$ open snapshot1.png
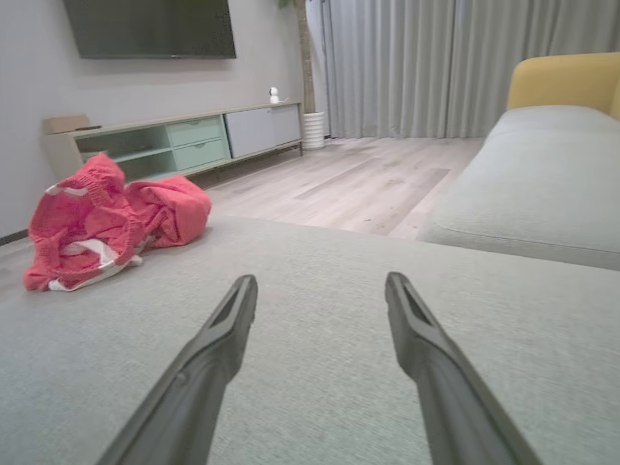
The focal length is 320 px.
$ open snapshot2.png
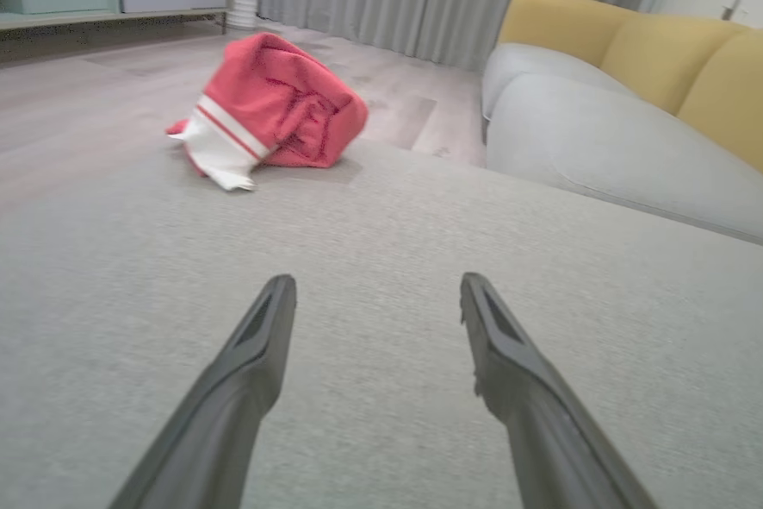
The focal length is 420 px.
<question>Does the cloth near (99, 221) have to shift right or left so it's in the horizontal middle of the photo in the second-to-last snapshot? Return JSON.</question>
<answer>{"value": "right"}</answer>
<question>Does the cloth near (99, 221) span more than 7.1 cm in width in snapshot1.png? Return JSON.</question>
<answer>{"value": true}</answer>
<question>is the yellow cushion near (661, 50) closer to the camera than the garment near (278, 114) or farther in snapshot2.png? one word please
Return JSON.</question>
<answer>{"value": "farther"}</answer>
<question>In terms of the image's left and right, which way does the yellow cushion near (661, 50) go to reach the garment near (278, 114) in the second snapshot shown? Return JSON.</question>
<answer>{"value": "left"}</answer>
